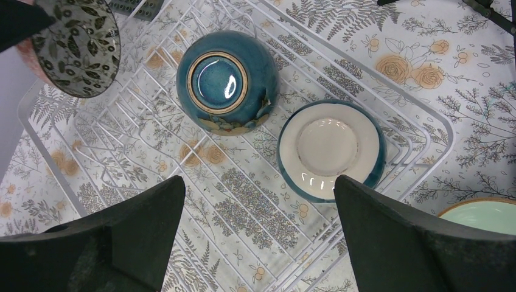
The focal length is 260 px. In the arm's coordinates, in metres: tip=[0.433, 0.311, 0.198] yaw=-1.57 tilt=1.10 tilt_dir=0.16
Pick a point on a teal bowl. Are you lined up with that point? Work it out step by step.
Teal bowl: pixel (228, 77)
Spot straight below the gripper: (296, 189)
Gap right in the image ~ -0.056 m
Gap up in the image ~ 0.108 m
Image right, in the arm's axes = (cos(yaw), sin(yaw)) = (cos(-1.57), sin(-1.57)) = (0.001, -1.000)
Image up, in the arm's axes = (-sin(yaw), cos(yaw)) = (1.000, 0.001)
Move = gap right * image right + gap up * image up = -0.056 * (0.001, -1.000) + 0.108 * (1.000, 0.001) = (0.108, 0.056) m
Goal = tip + move = (0.433, 0.311) + (0.108, 0.056) = (0.541, 0.367) m
Distance to move = sqrt(0.108**2 + 0.056**2) = 0.122 m
Lined up (within 0.02 m)? 0.122 >= 0.02, so no
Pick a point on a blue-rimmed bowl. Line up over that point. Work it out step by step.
Blue-rimmed bowl: pixel (332, 140)
Spot straight below the gripper: (296, 189)
Gap right in the image ~ 0.038 m
Gap up in the image ~ 0.043 m
Image right, in the arm's axes = (cos(yaw), sin(yaw)) = (cos(-1.57), sin(-1.57)) = (0.001, -1.000)
Image up, in the arm's axes = (-sin(yaw), cos(yaw)) = (1.000, 0.001)
Move = gap right * image right + gap up * image up = 0.038 * (0.001, -1.000) + 0.043 * (1.000, 0.001) = (0.043, -0.038) m
Goal = tip + move = (0.433, 0.311) + (0.043, -0.038) = (0.476, 0.273) m
Distance to move = sqrt(0.043**2 + (-0.038)**2) = 0.057 m
Lined up before the move (within 0.02 m)? 0.057 >= 0.02, so no
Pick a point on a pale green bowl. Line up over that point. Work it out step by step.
Pale green bowl: pixel (488, 214)
Spot straight below the gripper: (296, 189)
Gap right in the image ~ 0.164 m
Gap up in the image ~ -0.024 m
Image right, in the arm's axes = (cos(yaw), sin(yaw)) = (cos(-1.57), sin(-1.57)) = (0.001, -1.000)
Image up, in the arm's axes = (-sin(yaw), cos(yaw)) = (1.000, 0.001)
Move = gap right * image right + gap up * image up = 0.164 * (0.001, -1.000) + (-0.024) * (1.000, 0.001) = (-0.024, -0.164) m
Goal = tip + move = (0.433, 0.311) + (-0.024, -0.164) = (0.409, 0.147) m
Distance to move = sqrt((-0.024)**2 + (-0.164)**2) = 0.166 m
Lined up before the move (within 0.02 m)? 0.166 >= 0.02, so no
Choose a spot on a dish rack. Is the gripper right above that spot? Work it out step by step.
Dish rack: pixel (133, 142)
Spot straight below the gripper: (296, 189)
Gap right in the image ~ -0.274 m
Gap up in the image ~ 0.083 m
Image right, in the arm's axes = (cos(yaw), sin(yaw)) = (cos(-1.57), sin(-1.57)) = (0.001, -1.000)
Image up, in the arm's axes = (-sin(yaw), cos(yaw)) = (1.000, 0.001)
Move = gap right * image right + gap up * image up = -0.274 * (0.001, -1.000) + 0.083 * (1.000, 0.001) = (0.083, 0.274) m
Goal = tip + move = (0.433, 0.311) + (0.083, 0.274) = (0.516, 0.585) m
Distance to move = sqrt(0.083**2 + 0.274**2) = 0.286 m
Lined up (within 0.02 m)? 0.286 >= 0.02, so no
